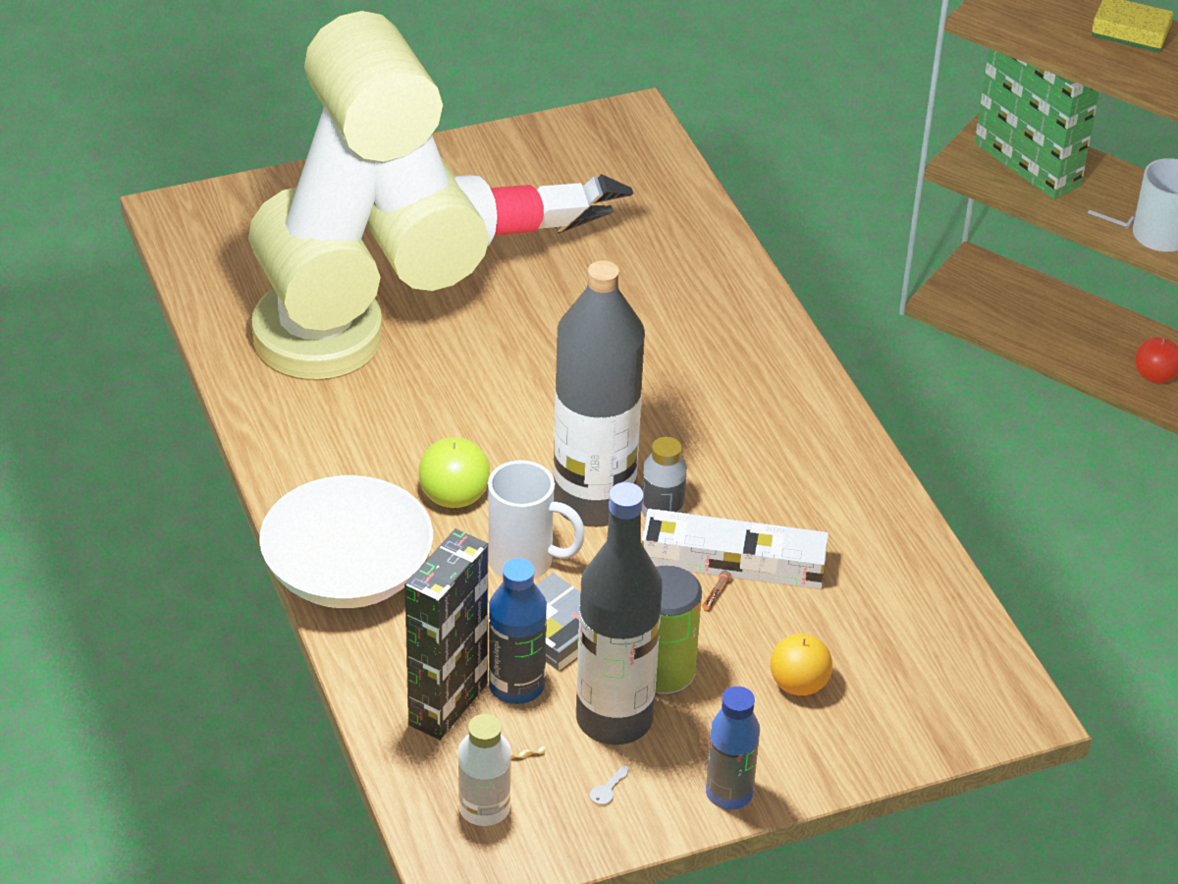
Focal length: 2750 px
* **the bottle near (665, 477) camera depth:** 2.84 m
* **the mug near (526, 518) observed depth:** 2.75 m
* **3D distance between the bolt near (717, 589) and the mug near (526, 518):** 0.21 m
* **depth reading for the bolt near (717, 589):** 2.80 m
